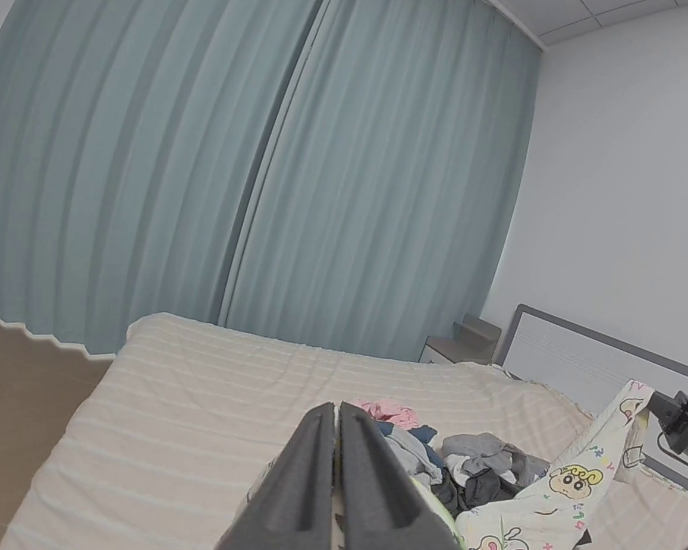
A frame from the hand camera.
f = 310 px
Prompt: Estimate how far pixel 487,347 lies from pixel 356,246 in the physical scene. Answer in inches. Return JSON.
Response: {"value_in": 44.9}

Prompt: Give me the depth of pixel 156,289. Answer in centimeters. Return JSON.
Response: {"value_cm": 134.6}

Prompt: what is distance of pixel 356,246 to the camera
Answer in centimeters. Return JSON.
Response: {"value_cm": 166.3}

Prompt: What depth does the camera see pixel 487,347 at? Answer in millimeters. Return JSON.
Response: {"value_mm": 1944}

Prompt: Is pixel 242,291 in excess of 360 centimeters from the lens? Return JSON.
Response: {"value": false}

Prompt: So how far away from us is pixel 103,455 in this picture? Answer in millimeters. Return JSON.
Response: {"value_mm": 462}

